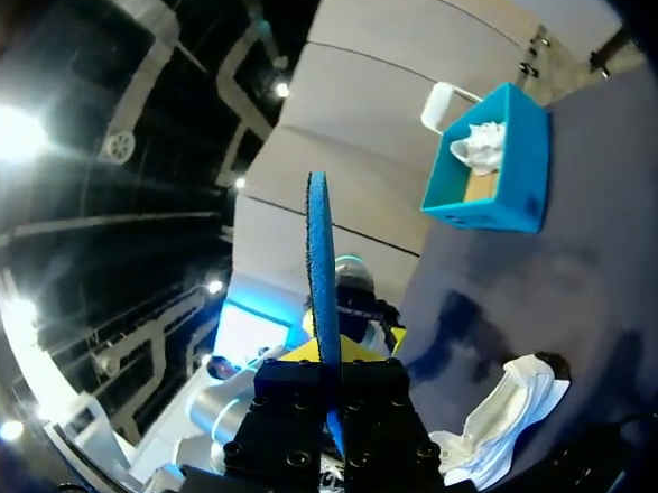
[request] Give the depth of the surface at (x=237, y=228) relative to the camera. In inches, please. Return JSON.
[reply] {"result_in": 71.7}
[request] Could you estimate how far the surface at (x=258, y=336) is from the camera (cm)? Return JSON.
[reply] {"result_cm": 196.6}
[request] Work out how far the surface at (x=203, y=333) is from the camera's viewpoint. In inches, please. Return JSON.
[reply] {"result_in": 196.5}
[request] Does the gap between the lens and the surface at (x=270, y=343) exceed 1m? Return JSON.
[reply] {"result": true}
